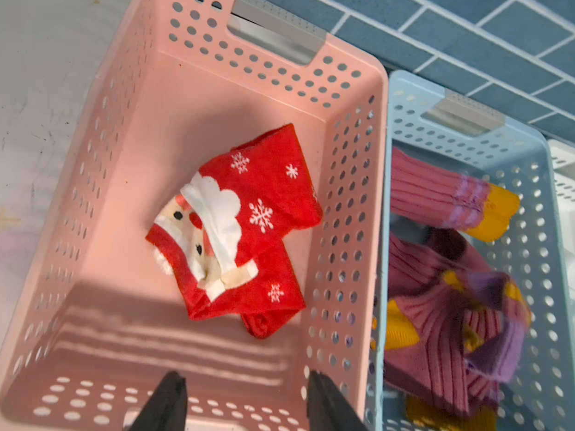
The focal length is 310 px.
Prompt: What's the horizontal offset of the pink basket at (110, 131) from the tool tip in this view?
Response: 10.1cm left, more or less.

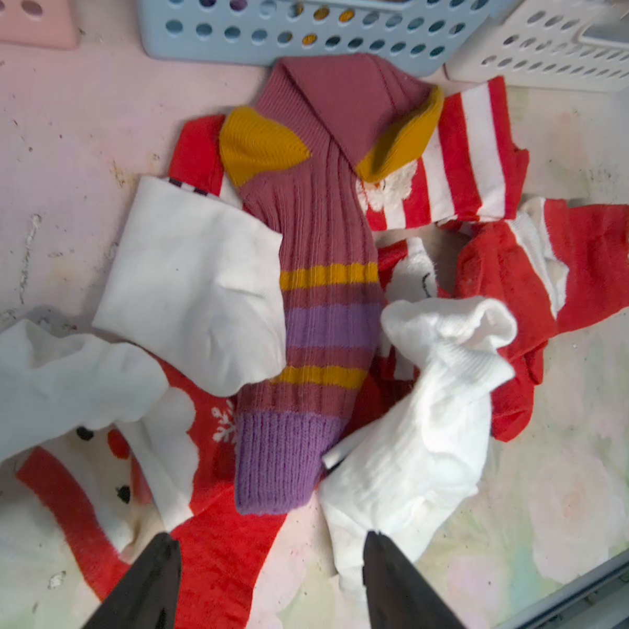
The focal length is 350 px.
Prompt: What's the horizontal offset of the crumpled white sock at (424, 435) from the tool tip in this view?
Response: 5.9cm right, more or less.

